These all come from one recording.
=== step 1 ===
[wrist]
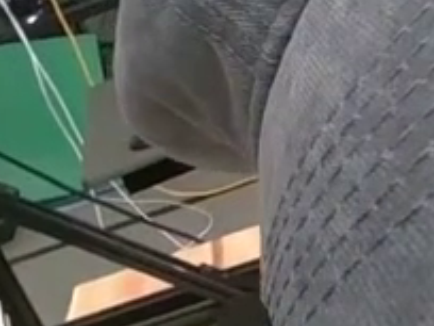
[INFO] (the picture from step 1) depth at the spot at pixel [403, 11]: 3 in
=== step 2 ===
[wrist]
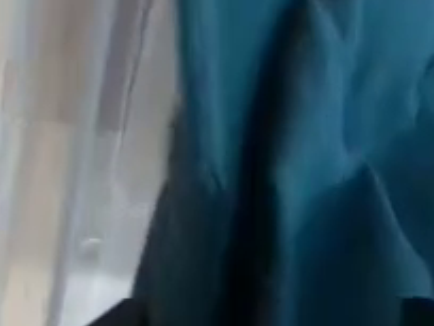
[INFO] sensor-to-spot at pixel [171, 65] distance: 10 in
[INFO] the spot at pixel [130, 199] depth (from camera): 10 in
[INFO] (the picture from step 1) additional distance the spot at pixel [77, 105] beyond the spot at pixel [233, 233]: 105 in
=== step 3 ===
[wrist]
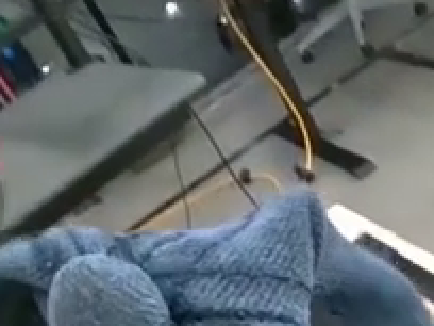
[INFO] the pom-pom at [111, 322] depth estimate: 3 in
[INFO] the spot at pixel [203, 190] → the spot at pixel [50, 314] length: 121 in
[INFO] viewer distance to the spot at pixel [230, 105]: 152 in
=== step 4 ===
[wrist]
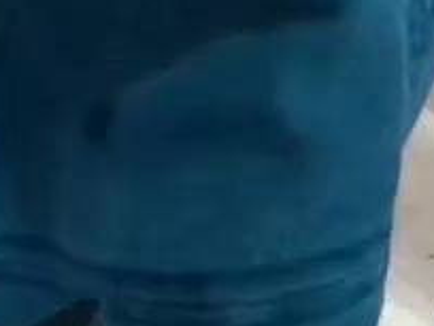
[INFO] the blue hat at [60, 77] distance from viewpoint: 5 in
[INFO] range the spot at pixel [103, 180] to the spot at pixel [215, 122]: 1 in
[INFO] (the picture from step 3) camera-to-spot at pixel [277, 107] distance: 139 in
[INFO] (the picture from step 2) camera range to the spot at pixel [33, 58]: 9 in
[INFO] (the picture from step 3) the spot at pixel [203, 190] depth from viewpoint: 124 in
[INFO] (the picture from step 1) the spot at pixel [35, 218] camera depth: 26 in
